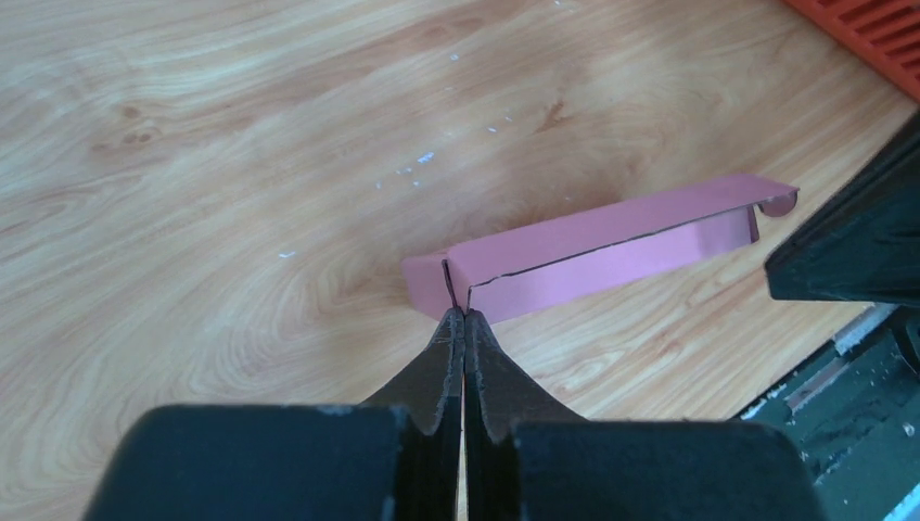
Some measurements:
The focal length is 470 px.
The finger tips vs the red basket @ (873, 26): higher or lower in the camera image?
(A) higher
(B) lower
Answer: B
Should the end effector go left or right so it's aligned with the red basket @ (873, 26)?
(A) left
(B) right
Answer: B
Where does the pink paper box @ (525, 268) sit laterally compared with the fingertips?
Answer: Right: 1.8 cm
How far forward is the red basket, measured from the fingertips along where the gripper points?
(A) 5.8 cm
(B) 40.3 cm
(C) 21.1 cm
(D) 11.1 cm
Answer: C
